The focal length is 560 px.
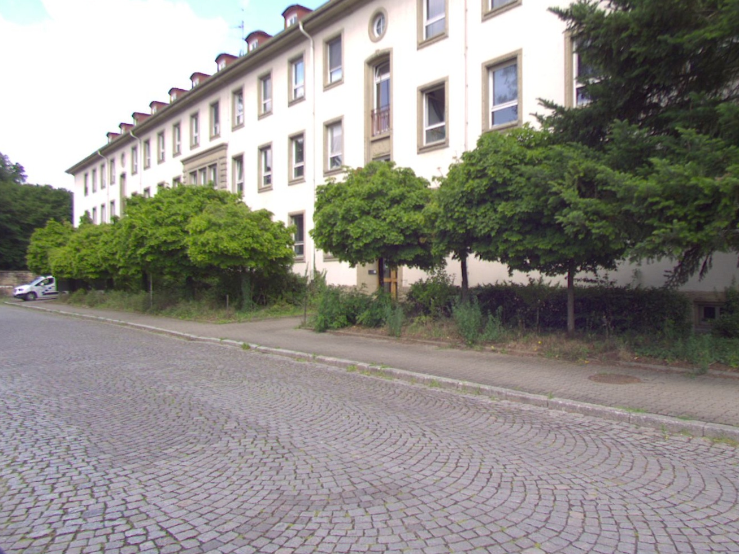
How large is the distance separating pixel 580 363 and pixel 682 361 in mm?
1540

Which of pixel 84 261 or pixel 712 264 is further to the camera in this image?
pixel 84 261

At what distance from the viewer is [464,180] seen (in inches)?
410

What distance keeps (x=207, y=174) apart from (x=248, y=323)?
55.5 ft

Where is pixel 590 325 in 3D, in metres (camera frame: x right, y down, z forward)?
(5.06, 1.07, 12.50)

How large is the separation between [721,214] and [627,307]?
6175 mm

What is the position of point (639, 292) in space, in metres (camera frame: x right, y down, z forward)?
(5.89, 0.34, 11.79)

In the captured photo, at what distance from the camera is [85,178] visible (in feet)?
187

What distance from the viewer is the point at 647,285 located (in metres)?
12.7

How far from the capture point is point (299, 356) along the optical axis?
11.6m

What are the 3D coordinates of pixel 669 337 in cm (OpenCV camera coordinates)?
(519, 102, 931)

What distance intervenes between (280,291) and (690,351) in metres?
17.0

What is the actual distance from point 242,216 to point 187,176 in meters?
16.7

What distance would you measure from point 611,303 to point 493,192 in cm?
429

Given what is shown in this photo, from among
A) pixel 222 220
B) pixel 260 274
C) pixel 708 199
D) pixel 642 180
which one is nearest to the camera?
pixel 708 199

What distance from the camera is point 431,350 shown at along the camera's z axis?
1117cm

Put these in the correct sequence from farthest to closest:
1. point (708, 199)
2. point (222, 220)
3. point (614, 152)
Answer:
point (222, 220) > point (614, 152) > point (708, 199)

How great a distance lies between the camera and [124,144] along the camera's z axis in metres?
45.3

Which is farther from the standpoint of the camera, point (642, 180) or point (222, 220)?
point (222, 220)

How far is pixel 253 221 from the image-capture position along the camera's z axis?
20.4 metres

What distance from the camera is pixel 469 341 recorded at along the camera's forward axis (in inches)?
443

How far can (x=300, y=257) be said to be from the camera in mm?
25667

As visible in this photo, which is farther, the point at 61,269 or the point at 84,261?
the point at 61,269
